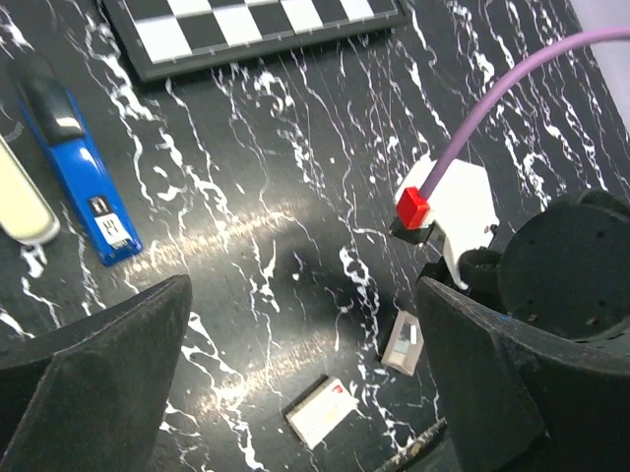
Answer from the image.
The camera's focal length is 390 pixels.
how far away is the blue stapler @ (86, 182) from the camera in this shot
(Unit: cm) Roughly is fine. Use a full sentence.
Along the camera's viewing axis, the blue stapler @ (86, 182) is 26 centimeters out.
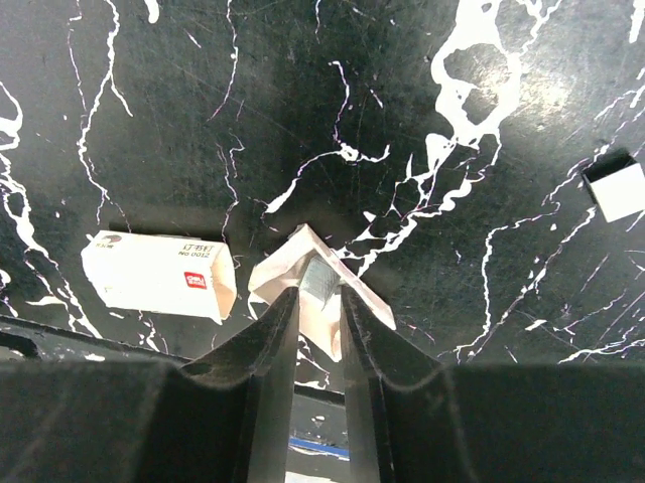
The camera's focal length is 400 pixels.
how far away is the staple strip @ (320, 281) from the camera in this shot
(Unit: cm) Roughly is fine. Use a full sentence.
Along the camera's viewing axis, the staple strip @ (320, 281) is 15 centimeters out.
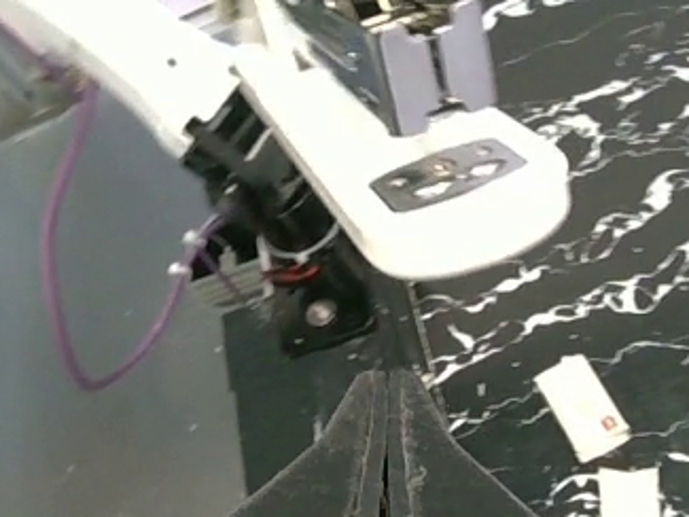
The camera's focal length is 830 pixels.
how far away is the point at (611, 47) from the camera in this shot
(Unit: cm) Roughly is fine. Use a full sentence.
Along the camera's viewing axis, the point at (611, 47) is 61 centimeters out.
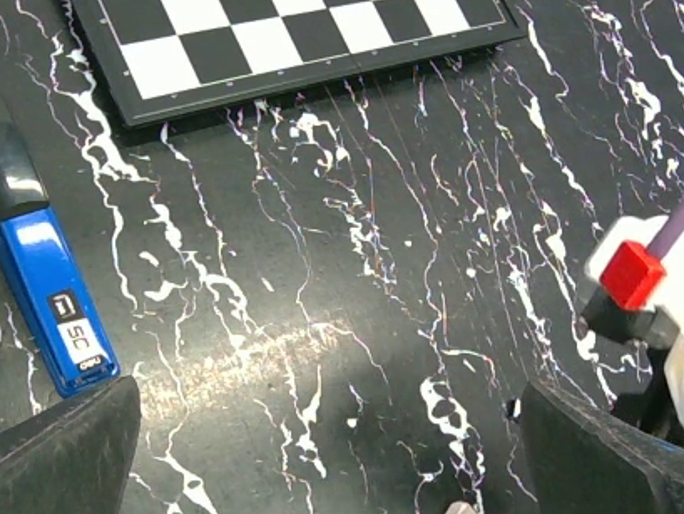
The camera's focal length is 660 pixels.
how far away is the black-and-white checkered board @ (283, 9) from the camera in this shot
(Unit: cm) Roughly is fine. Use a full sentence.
Along the camera's viewing axis, the black-and-white checkered board @ (283, 9) is 44 centimeters out.
